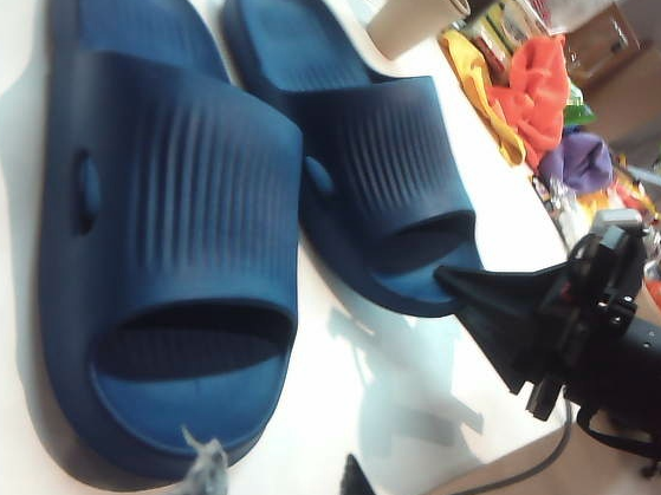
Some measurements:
Prompt: which of the paper cup at (420, 10) and point (610, 252) does the camera see from farther away
Response: the paper cup at (420, 10)

Prompt: which of point (347, 4) and point (57, 353) does the camera see from farther away
Response: point (347, 4)

Prompt: which of point (440, 141) and point (70, 96) does the camera see from farther away
Response: point (440, 141)

Prompt: which of point (5, 138) and point (436, 137) does the camera see from farther away
Response: point (436, 137)

Prompt: Please compute the straight-line distance between the paper cup at (420, 10) and point (5, 138).
Response: around 19.0 inches

Prompt: Between point (440, 141) and point (347, 4), how far is it?
Response: around 14.0 inches

